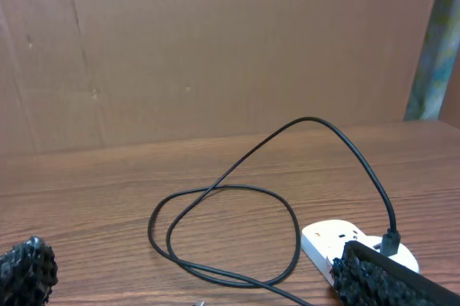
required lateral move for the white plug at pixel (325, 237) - Right
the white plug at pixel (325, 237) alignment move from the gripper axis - 13.5 centimeters to the right, 14.9 centimeters down
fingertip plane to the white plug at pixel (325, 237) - 17.6 centimeters
